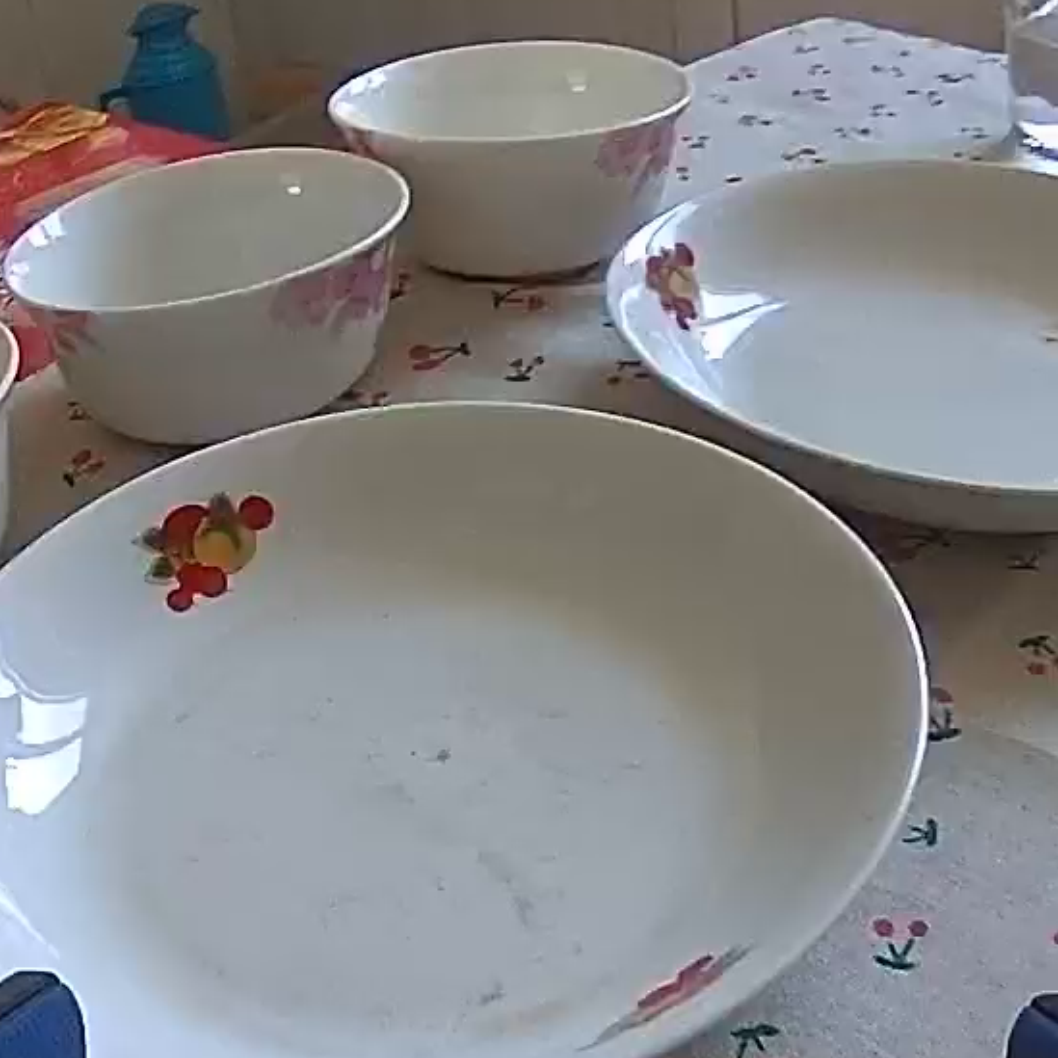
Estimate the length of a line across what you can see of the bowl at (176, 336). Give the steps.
True size: about 8.6 cm
Opposite edges: (53, 338), (392, 248)
Apparent size = sqrt((392 - 53)^2 + (338 - 248)^2) = 351 px
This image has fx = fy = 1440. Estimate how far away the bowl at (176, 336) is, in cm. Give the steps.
Distance = focal length * true size / apparent size = 1440 * 8.6 / 351 = 35.3 cm
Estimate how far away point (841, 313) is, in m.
0.397
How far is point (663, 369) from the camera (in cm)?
32.3
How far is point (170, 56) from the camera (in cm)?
159.7
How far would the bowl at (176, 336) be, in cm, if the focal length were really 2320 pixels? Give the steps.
Distance = focal length * true size / apparent size = 2320 * 8.6 / 351 = 56.8 cm
